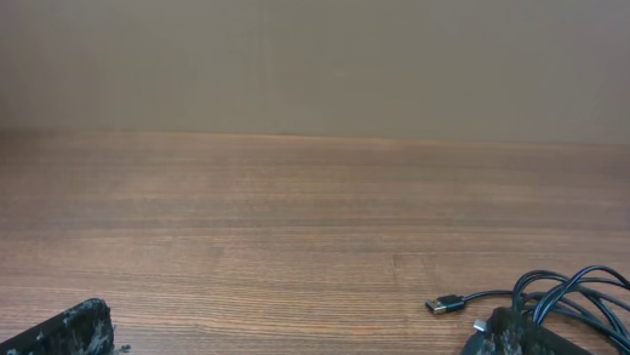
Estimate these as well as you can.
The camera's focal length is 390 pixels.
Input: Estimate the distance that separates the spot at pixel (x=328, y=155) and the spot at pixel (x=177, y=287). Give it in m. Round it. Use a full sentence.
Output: In the real scene, the spot at pixel (x=328, y=155) and the spot at pixel (x=177, y=287) are separated by 0.30 m, point to point.
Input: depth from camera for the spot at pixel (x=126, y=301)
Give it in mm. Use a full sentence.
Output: The distance between the lens and the spot at pixel (x=126, y=301) is 318 mm.
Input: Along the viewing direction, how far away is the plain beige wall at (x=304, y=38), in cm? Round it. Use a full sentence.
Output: The estimated depth of the plain beige wall at (x=304, y=38) from the camera is 56 cm.
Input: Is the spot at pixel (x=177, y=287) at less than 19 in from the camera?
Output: yep
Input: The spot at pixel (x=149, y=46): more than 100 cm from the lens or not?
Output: nope
